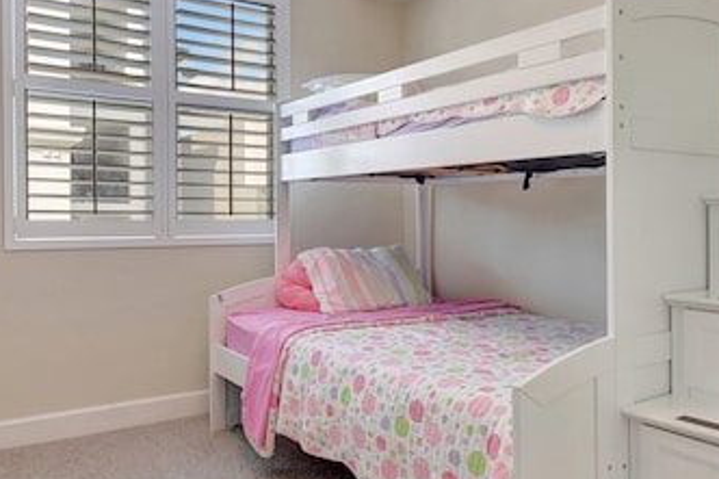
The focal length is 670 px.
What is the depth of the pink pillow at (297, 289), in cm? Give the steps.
Opposite edges: (296, 259), (296, 311)
True size ~ 24.9 cm
Size in pixels = 311 - 259 = 52 px
Depth = focal length * true size / size in pixels = 670 * 24.9 / 52 = 320.8 cm
